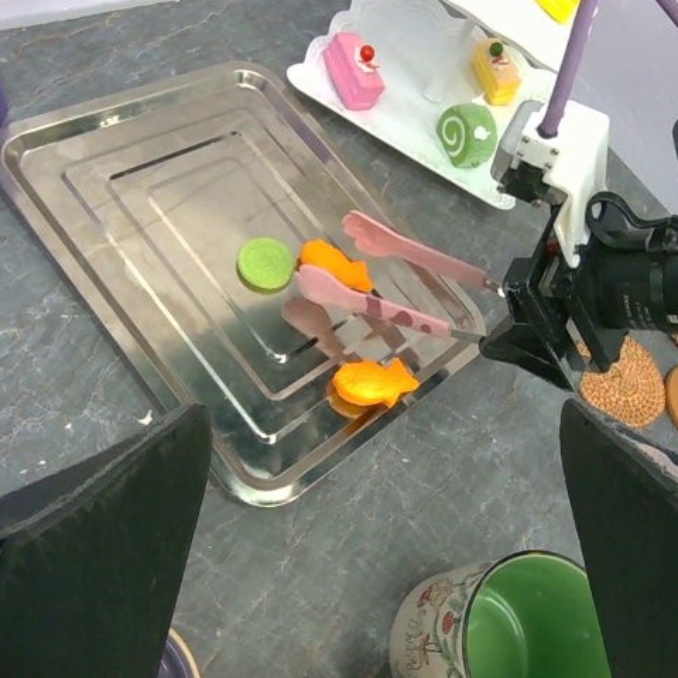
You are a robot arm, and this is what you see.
| Euclidean distance to the small orange pastry at [321, 254] from fingertips | 0.337 metres |
